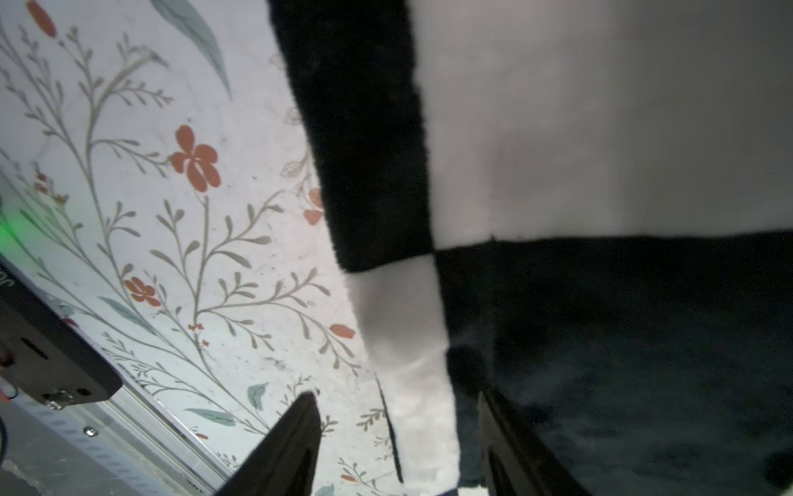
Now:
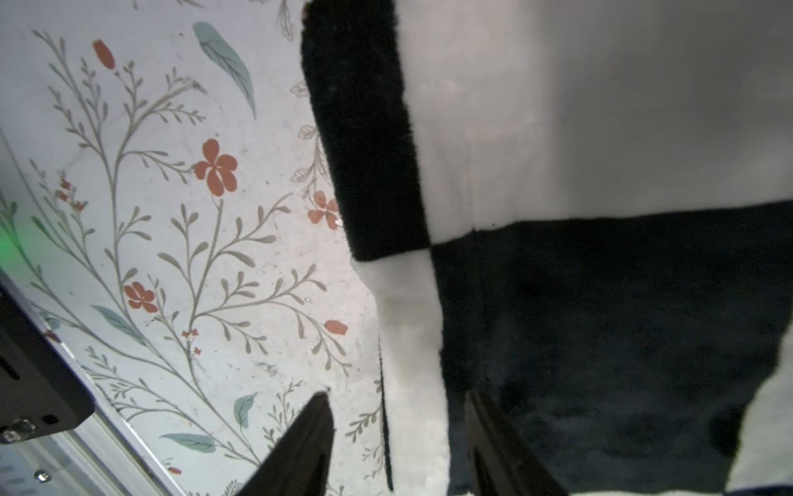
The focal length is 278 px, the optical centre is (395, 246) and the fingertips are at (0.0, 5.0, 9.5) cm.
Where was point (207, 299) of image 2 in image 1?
[207, 296]
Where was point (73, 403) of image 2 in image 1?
[101, 380]
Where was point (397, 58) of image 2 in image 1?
[406, 17]
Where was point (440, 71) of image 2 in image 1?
[469, 38]
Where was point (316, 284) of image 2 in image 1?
[318, 289]
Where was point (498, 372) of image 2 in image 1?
[520, 392]
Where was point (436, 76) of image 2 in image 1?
[464, 45]
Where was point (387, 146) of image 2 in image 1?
[388, 141]
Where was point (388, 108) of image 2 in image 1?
[391, 93]
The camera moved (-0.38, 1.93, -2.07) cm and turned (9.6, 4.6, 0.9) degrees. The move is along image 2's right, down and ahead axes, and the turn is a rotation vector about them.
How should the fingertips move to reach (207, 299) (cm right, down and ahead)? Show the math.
Match in image 1: (207, 296)
Lens distortion: small
Corrected for the turn = (207, 296) rotated by (-9.6, -4.6, -0.9) degrees = (163, 355)
Shift in y = 355 - 299 = 56 px
Pixels from centre = 355 - 246 = 109 px
Depth = (focal length · move down - pixels from centre · move ahead) / shift = (278 · 1.93 - 109 · (-2.07)) / 56 = (536.54 - (-225.63)) / 56 = 762.17 / 56 = 13.6 cm
Right of the camera ≈ -9.2 cm
Down from the camera ≈ 2.4 cm
Offset = (right, down, depth) - fingertips = (-9.2, 2.4, 13.6) - (0.0, 5.0, 9.5) = (-9.2, -2.6, 4.1) cm
Between the fingers? no
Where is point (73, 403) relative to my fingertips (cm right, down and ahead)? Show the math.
Match in image 1: (101, 380)
Lens distortion: small
Corrected for the turn = (101, 380) rotated by (-9.6, -4.6, -0.9) degrees = (13, 468)
Shift in y = 468 - 403 = 65 px
Pixels from centre = 468 - 246 = 222 px
Depth = (focal length · move down - pixels from centre · move ahead) / shift = (278 · 1.93 - 222 · (-2.07)) / 65 = (536.54 - (-459.54)) / 65 = 996.08 / 65 = 15.3 cm
Right of the camera ≈ -17.8 cm
Down from the camera ≈ 8.1 cm
Offset = (right, down, depth) - fingertips = (-17.8, 8.1, 15.3) - (0.0, 5.0, 9.5) = (-17.8, 3.1, 5.8) cm
Between the fingers? no
